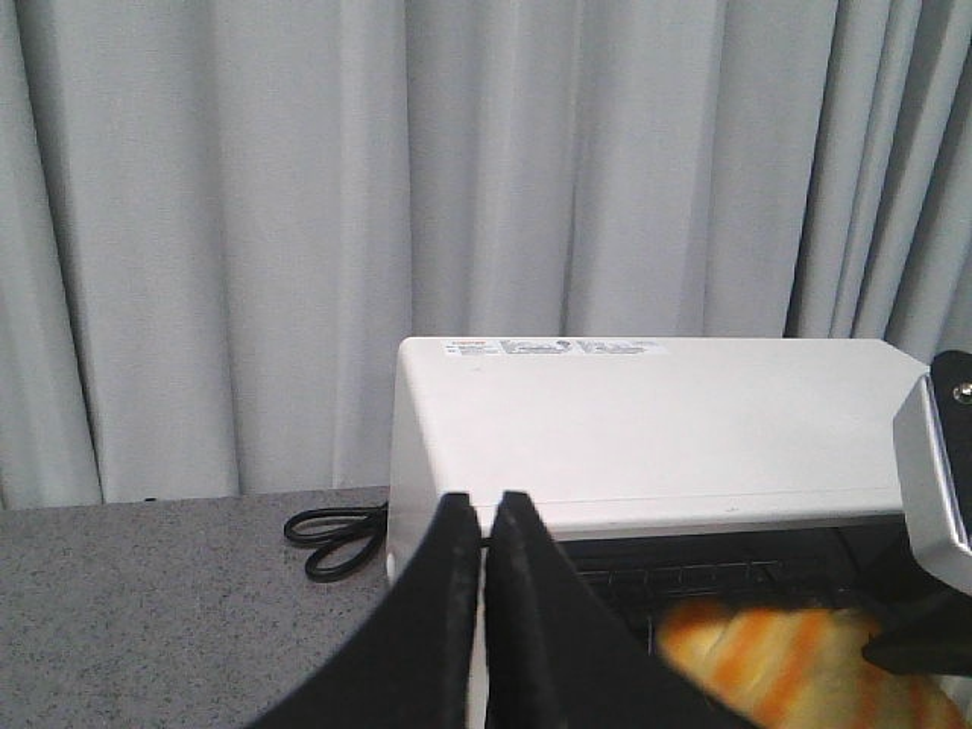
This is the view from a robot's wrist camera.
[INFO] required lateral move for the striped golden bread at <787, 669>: right
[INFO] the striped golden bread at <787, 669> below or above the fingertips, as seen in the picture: below
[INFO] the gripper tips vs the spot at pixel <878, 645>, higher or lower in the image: higher
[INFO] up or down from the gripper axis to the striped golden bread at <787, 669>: down
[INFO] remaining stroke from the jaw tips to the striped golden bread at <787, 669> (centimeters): 17.5
